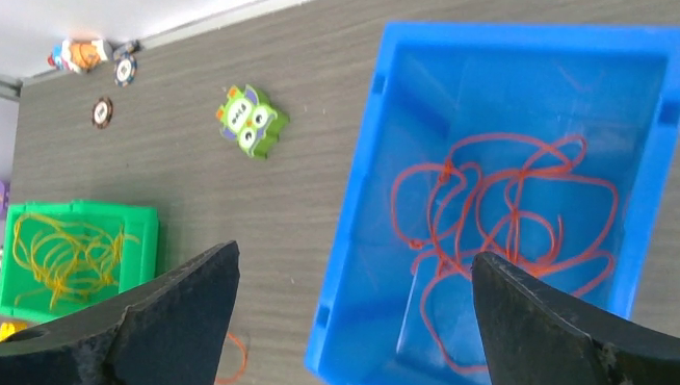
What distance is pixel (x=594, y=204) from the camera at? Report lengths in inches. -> 11.2
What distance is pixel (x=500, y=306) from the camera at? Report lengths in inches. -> 4.6
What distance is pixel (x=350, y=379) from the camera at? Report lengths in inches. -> 11.3
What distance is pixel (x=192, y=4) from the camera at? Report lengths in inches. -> 19.7
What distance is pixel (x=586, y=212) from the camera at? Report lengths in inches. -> 11.3
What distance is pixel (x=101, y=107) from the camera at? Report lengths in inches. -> 23.1
